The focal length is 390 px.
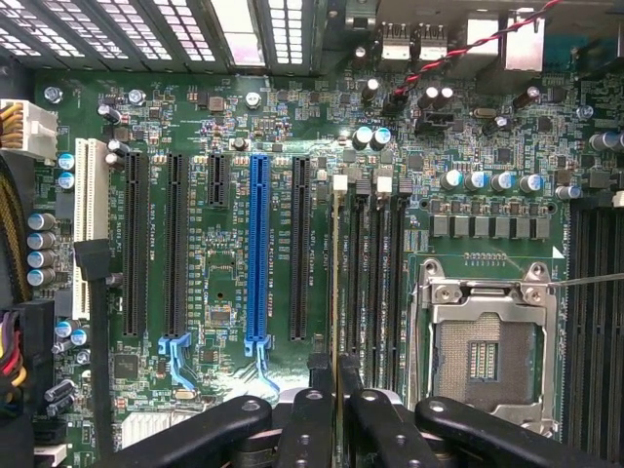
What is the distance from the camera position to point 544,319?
19.4 centimetres

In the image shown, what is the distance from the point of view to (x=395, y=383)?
0.19 m

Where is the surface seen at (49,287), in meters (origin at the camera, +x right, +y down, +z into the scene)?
(-0.133, 0.025, 0.193)

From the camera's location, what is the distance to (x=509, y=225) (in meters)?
0.19

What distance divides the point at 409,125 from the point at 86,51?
15.7 centimetres

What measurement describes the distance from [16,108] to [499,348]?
255mm

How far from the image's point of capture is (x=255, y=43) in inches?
6.45

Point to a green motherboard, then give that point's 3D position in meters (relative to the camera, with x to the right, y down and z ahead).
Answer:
[225,293], at (-0.043, 0.028, 0.195)

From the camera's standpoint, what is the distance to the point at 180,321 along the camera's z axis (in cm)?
18.9

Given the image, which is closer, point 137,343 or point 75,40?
point 75,40

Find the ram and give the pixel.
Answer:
(336, 293)

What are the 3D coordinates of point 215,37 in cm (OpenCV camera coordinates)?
(-4.0, -8.4, 15.9)

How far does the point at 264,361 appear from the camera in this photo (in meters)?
0.18

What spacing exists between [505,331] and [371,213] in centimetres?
9.2

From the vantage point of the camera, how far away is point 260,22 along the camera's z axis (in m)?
0.15

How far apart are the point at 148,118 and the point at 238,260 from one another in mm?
85

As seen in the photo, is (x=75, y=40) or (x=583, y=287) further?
(x=583, y=287)

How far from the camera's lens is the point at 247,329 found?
0.613 feet
